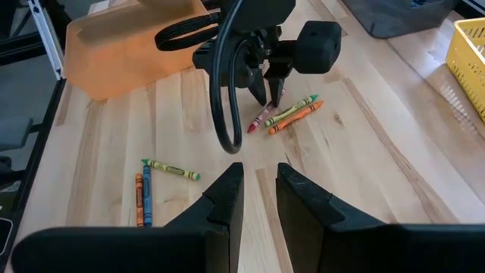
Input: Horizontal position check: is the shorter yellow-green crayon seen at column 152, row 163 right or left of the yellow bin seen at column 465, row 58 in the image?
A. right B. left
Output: B.
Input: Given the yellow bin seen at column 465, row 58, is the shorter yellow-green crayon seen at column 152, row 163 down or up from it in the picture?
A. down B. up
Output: A.
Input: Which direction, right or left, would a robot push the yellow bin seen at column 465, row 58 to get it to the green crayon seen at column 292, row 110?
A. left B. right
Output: A.
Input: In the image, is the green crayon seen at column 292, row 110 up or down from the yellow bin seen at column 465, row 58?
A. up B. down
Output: B.
